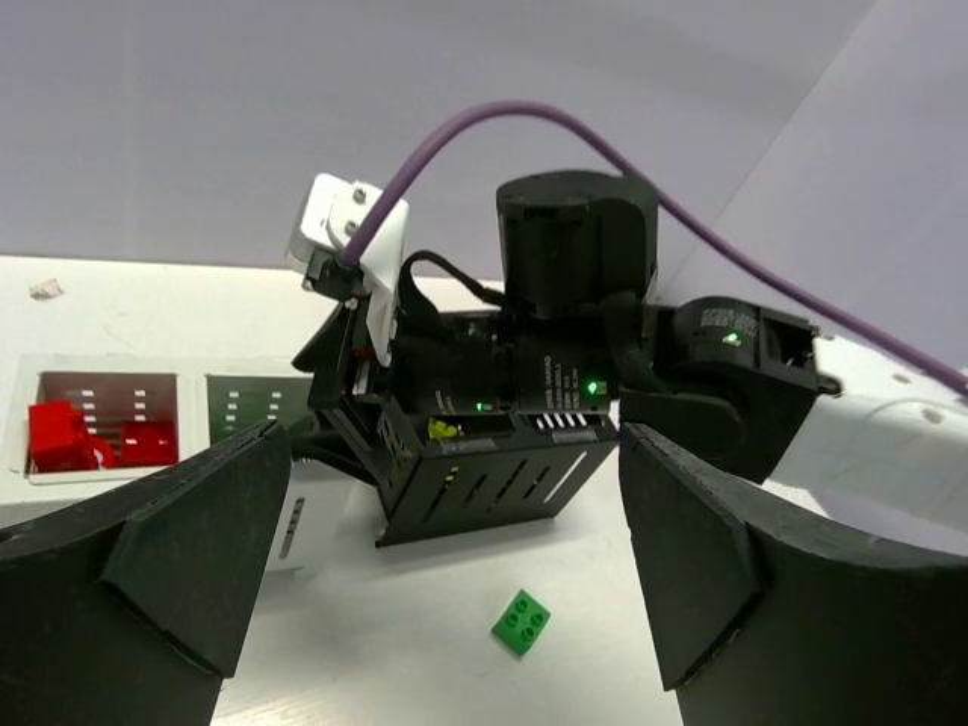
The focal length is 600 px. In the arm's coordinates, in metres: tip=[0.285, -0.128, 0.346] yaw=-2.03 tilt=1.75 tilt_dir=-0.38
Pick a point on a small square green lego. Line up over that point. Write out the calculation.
Small square green lego: at (525, 619)
Spot straight below the gripper: below the picture
Error right in the picture ≈ 0.173 m
Error up in the picture ≈ 0.137 m
Picture right, in the arm's axes = (cos(yaw), sin(yaw)) = (cos(-2.03), sin(-2.03)) = (-0.443, -0.896)
Picture up, in the arm's axes = (-sin(yaw), cos(yaw)) = (0.896, -0.443)
Move = error right × picture right + error up × picture up = 0.173 × (-0.443, -0.896) + 0.137 × (0.896, -0.443) = (0.046, -0.216) m
Target = tip + move = (0.285, -0.128) + (0.046, -0.216) = (0.331, -0.344) m
Distance to move = √(0.046² + (-0.216)²) = 0.221 m
Lined up before moving (within 0.02 m)? 0.221 ≥ 0.02, so no
